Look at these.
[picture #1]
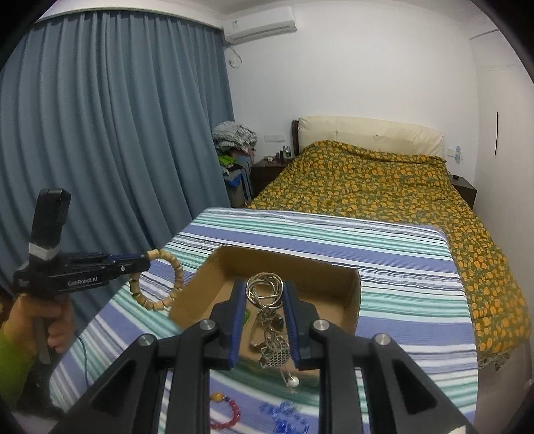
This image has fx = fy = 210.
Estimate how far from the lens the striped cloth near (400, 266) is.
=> approx. 40.7 centimetres
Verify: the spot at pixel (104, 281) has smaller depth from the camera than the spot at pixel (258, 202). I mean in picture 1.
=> yes
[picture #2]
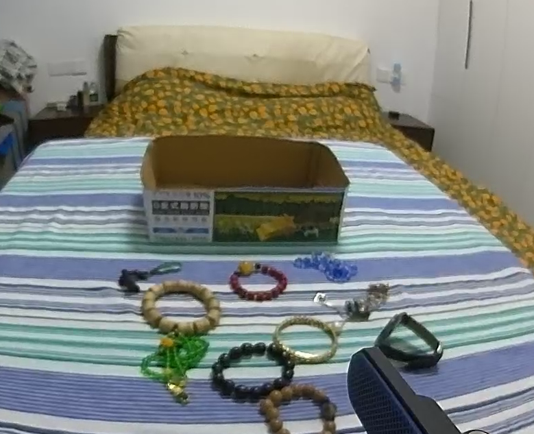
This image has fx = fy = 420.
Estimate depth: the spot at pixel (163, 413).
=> approx. 31.9 centimetres
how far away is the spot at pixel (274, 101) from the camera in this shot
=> approx. 244.9 centimetres
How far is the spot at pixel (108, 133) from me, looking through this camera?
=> approx. 194.9 centimetres
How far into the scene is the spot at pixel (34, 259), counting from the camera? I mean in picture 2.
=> approx. 49.0 centimetres
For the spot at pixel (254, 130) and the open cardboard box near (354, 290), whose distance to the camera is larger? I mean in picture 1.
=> the spot at pixel (254, 130)
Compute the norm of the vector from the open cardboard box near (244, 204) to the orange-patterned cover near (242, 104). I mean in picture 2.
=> approx. 191.6 centimetres
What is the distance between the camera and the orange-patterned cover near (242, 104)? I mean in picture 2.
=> approx. 237.0 centimetres
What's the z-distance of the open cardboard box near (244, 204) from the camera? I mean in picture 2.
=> approx. 56.1 centimetres
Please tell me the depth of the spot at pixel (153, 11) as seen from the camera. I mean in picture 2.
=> approx. 240.2 centimetres
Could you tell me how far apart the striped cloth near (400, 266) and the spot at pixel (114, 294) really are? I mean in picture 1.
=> approx. 165.6 centimetres
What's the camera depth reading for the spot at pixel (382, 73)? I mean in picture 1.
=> approx. 138.0 centimetres
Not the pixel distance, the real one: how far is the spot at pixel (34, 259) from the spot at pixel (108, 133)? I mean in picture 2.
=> approx. 160.2 centimetres
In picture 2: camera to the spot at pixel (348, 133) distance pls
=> approx. 229.9 centimetres
